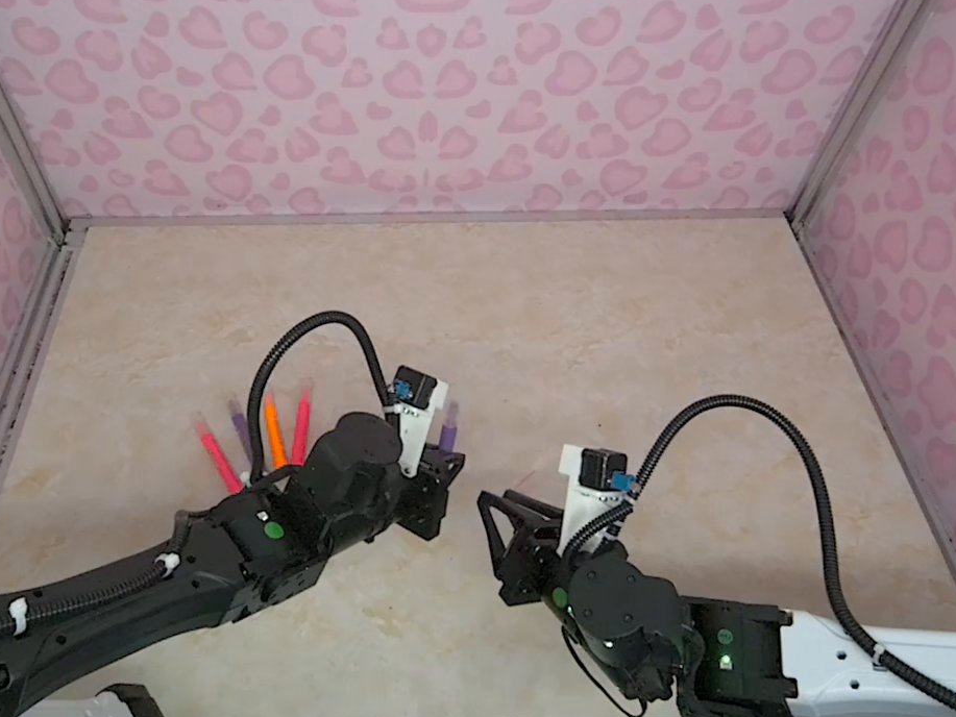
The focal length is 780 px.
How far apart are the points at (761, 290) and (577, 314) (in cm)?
27.9
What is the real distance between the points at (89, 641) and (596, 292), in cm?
85.2
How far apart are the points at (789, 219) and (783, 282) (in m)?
0.15
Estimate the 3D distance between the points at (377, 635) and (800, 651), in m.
0.44
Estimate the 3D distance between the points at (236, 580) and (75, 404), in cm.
57.5
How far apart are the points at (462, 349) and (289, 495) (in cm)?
49.7
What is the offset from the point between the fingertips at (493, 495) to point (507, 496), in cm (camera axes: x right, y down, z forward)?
1.4, 0.2, 0.5
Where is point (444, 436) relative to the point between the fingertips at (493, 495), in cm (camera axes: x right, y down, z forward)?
-4.4, -5.0, 3.1
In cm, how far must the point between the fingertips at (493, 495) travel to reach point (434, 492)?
8.0
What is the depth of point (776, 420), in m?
0.63
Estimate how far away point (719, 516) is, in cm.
91.2
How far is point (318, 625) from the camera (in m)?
0.84
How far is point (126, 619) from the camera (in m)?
0.49
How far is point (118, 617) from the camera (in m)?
0.48
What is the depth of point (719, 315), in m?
1.11
